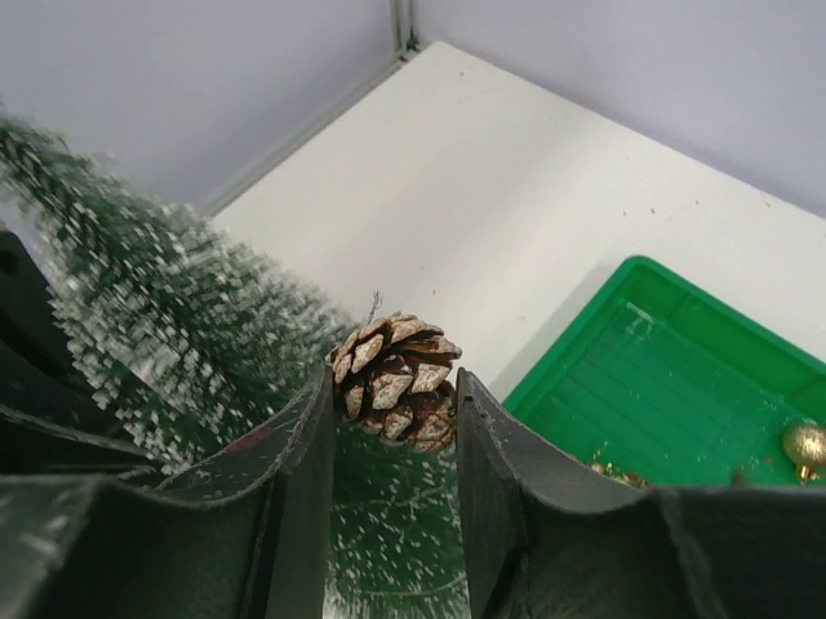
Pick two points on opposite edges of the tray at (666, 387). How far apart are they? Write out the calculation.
Actual size ≈ 23.1 cm
Edges: (566, 329), (792, 466)
Size in pixels = √((792 - 566)² + (466 - 329)²) = 264 px
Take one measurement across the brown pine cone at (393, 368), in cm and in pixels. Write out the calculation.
Actual size ≈ 3.5 cm
Edges: (388, 443), (398, 313)
Size in pixels = √((398 - 388)² + (443 - 313)²) = 130 px
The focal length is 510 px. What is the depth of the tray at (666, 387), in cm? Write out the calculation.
Distance from the camera = focal length × actual size / size in pixels = 510 × 23.1 / 264 = 44.6 cm
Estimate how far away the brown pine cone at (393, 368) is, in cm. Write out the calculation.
Distance from the camera = focal length × actual size / size in pixels = 510 × 3.5 / 130 = 13.7 cm
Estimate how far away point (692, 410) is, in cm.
46.7
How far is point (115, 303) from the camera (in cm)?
13.3
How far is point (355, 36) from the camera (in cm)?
72.3
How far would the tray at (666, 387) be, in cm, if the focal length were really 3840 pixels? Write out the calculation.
Distance from the camera = focal length × actual size / size in pixels = 3840 × 23.1 / 264 = 336.0 cm
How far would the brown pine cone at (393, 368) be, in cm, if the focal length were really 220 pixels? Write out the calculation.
Distance from the camera = focal length × actual size / size in pixels = 220 × 3.5 / 130 = 5.9 cm
